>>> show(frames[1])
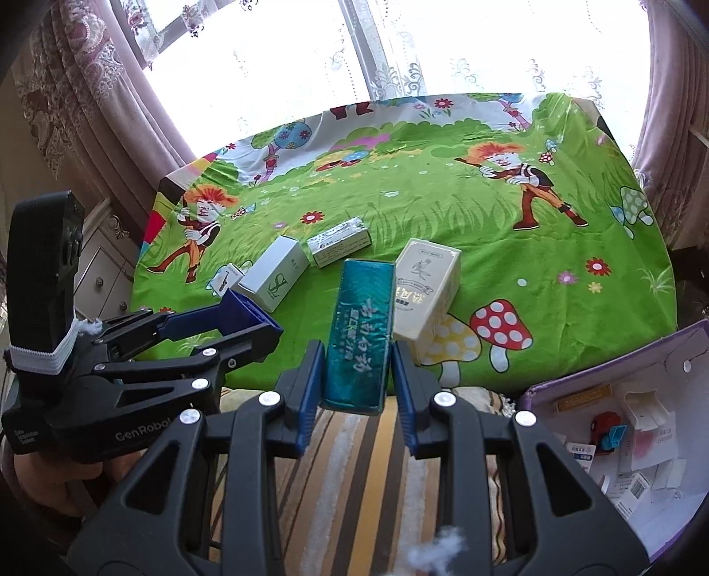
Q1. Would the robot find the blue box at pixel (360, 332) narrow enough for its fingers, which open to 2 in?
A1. yes

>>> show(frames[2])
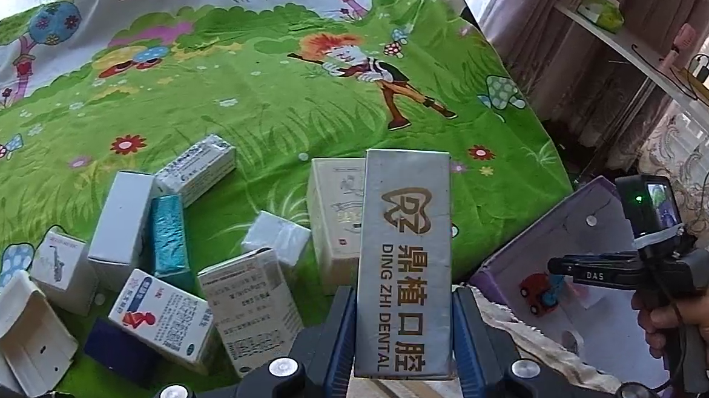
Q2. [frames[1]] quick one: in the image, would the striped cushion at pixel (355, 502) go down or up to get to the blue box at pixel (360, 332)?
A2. up

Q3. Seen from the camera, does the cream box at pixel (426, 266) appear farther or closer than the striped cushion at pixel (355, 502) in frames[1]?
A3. farther

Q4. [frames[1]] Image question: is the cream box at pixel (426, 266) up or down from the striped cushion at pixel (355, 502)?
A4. up

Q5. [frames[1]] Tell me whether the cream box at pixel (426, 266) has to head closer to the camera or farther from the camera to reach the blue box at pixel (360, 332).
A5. closer

